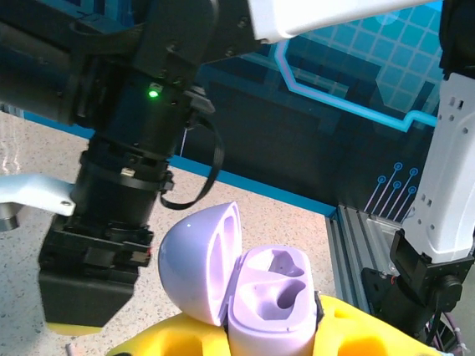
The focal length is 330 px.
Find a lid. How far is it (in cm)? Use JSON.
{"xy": [201, 246], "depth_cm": 6.9}
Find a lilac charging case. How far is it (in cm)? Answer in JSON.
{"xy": [261, 288], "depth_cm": 7.7}
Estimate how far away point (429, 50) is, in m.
0.579
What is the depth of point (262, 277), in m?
0.080
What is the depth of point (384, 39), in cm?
57.7
